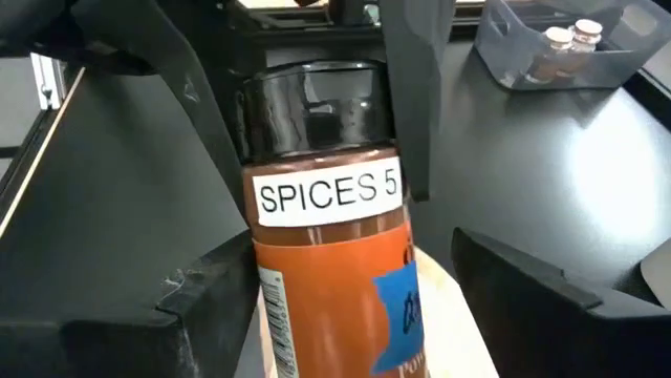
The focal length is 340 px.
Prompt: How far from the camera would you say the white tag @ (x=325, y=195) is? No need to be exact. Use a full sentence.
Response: In this image, the depth of the white tag @ (x=325, y=195) is roughly 3 inches.

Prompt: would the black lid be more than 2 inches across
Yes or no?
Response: No.

